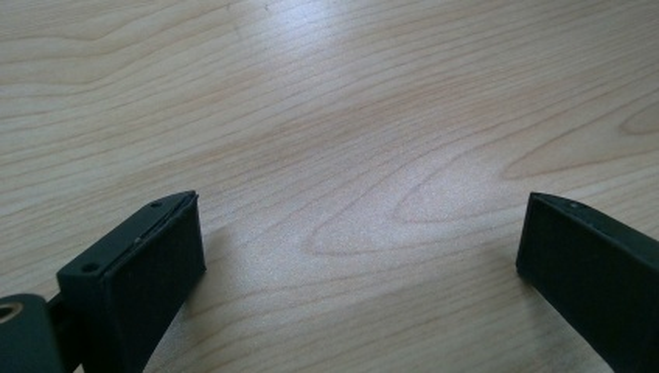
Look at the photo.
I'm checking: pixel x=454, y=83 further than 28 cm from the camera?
No
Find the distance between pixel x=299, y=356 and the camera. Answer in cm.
8.7 cm
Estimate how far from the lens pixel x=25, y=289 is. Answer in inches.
3.7 in
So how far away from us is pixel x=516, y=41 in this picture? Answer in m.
0.139 m
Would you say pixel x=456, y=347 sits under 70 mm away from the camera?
No
